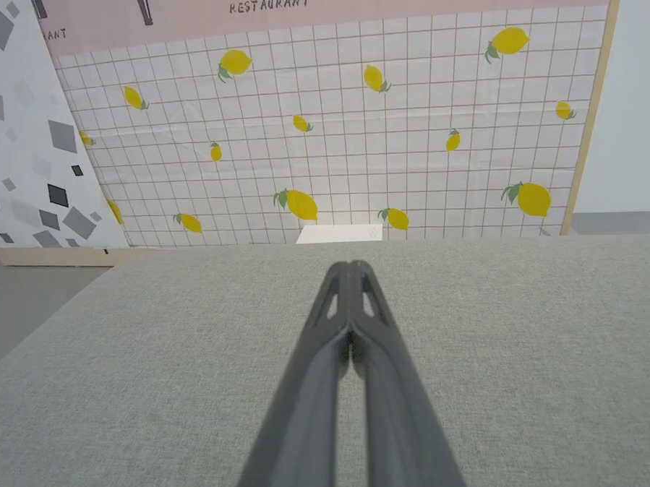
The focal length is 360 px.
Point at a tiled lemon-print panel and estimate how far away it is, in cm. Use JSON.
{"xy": [338, 138], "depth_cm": 88.7}
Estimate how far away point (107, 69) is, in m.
0.870
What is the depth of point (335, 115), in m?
0.861
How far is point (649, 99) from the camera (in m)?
0.905
